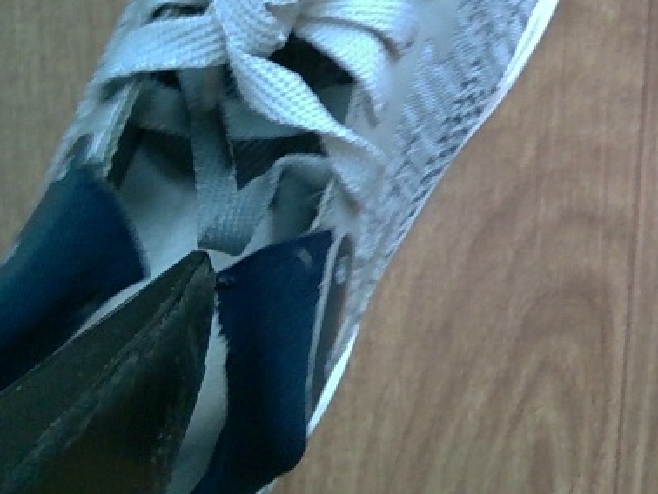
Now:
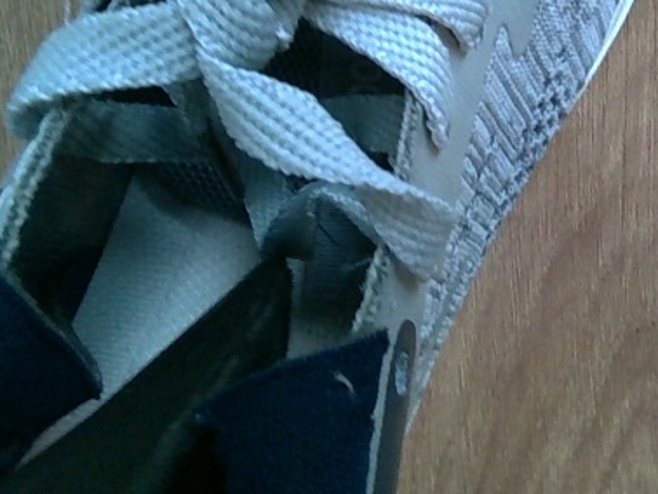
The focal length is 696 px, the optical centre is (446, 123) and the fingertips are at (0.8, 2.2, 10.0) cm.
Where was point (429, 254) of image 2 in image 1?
[368, 187]
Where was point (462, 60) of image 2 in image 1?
[396, 62]
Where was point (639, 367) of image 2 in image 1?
[544, 327]
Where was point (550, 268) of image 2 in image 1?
[474, 242]
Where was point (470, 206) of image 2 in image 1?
[400, 171]
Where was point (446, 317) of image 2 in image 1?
[380, 258]
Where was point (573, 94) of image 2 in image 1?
[487, 96]
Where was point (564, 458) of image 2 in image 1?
[481, 402]
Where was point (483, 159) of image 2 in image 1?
[410, 136]
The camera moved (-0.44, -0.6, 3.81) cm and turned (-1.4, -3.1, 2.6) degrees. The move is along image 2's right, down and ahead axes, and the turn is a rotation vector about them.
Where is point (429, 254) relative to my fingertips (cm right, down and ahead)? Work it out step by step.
Same point in image 1: (368, 187)
Lens distortion: small
Corrected for the turn = (368, 187) rotated by (1.4, 3.1, -2.6) degrees = (409, 172)
Parallax in y = 172 - 254 = -82 px
Pixels from centre = 172 - 123 = 49 px
Depth = (focal length · move down - pixels from centre · move ahead) / parallax = (696 · (-0.6) - 49 · 3.81) / (-82) = (-417.6 - 186.69) / (-82) = -604.29 / (-82) = 7.4 cm
Right of the camera = (x - centre x) · depth / focal length = (429 - 446) · 7.4 / 696 = -0.2 cm
Down from the camera = (y - centre y) · depth / focal length = (254 - 123) · 7.4 / 696 = 1.4 cm
Offset = (right, down, depth) - fingertips = (-0.2, 1.4, 7.4) - (0.8, 2.2, 10.0) = (-1.0, -0.8, -2.6) cm
Would closing now pinch that exact spot? no
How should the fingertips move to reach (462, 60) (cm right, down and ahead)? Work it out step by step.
Same point in image 1: (396, 62)
Lens distortion: small
Corrected for the turn = (396, 62) rotated by (1.4, 3.1, -2.6) degrees = (431, 46)
Parallax in x = 431 - 462 = -31 px
Pixels from centre = 431 - 446 = -15 px
Depth = (focal length · move right - pixels from centre · move ahead) / parallax = (696 · (-0.44) - (-15) · 3.81) / (-31) = (-306.24 - (-57.15)) / (-31) = -249.09 / (-31) = 8.0 cm
Right of the camera = (x - centre x) · depth / focal length = (462 - 446) · 8.0 / 696 = 0.2 cm
Down from the camera = (y - centre y) · depth / focal length = (60 - 123) · 8.0 / 696 = -0.7 cm
Offset = (right, down, depth) - fingertips = (0.2, -0.7, 8.0) - (0.8, 2.2, 10.0) = (-0.6, -2.9, -2.0) cm
Would closing now pinch that exact spot? no
